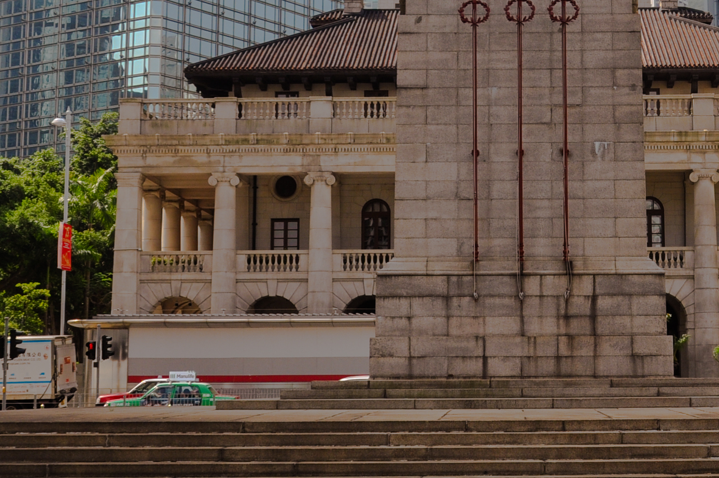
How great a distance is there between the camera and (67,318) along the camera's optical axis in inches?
2728

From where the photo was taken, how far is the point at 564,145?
2489 centimetres

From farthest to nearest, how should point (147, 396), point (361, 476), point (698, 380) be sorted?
point (147, 396), point (698, 380), point (361, 476)

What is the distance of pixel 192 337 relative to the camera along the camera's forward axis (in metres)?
39.9

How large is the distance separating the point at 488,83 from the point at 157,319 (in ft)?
61.2

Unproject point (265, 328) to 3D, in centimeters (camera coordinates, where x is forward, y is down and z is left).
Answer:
(3920, 274, 285)

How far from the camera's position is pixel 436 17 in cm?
2554

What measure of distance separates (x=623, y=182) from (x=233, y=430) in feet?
31.9

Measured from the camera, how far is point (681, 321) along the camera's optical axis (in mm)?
53226

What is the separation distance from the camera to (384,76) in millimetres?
55391

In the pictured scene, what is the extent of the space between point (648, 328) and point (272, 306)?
32752 millimetres

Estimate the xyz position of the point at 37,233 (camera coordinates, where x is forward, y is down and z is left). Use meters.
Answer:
(66.92, -0.40, 16.50)

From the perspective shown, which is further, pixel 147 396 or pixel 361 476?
pixel 147 396

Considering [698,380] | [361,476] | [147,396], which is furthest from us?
[147,396]

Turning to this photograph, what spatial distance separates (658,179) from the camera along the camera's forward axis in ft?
180

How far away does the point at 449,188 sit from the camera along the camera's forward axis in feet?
82.6

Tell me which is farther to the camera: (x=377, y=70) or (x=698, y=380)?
(x=377, y=70)

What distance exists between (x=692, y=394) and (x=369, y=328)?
685 inches

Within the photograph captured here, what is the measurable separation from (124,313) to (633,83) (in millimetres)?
31625

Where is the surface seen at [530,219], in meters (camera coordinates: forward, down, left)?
(24.84, -0.39, -3.47)

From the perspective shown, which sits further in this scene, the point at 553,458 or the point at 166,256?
the point at 166,256

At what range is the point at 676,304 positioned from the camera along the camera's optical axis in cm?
5482

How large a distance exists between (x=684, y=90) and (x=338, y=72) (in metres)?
15.8
